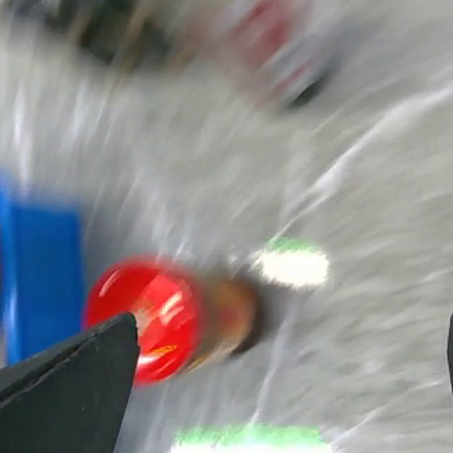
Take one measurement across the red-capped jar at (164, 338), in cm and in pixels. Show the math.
True size ≈ 6.0 cm
Opposite edges: (154, 382), (182, 269)
Apparent size = √((182 − 154)² + (382 − 269)²) = 116 px
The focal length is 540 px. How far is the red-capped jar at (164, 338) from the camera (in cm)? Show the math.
Depth = focal length × true size / apparent size = 540 × 6.0 / 116 = 27.9 cm
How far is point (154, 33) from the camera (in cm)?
38.6
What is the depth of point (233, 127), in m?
0.423
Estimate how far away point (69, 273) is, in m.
0.425
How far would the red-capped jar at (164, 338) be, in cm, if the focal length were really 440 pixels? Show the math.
Depth = focal length × true size / apparent size = 440 × 6.0 / 116 = 22.8 cm
